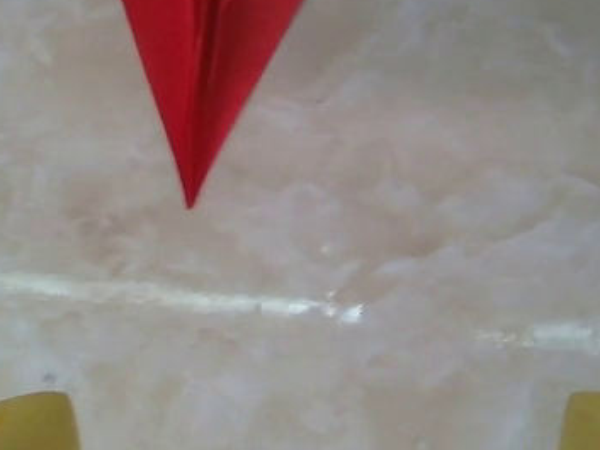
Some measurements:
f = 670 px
Euclidean distance the spot at (255, 34) to the spot at (2, 218) (cm): 13.7
the spot at (541, 294) camera range (cm): 26.9
the spot at (255, 34) camera depth (cm): 29.1
the spot at (441, 294) observed depth (cm): 27.3
spatial distance the spot at (541, 294) to the spot at (441, 294) (cm): 4.0
depth at the spot at (143, 267) (cm): 28.8
the spot at (305, 355) → the spot at (143, 267) length (cm): 7.8
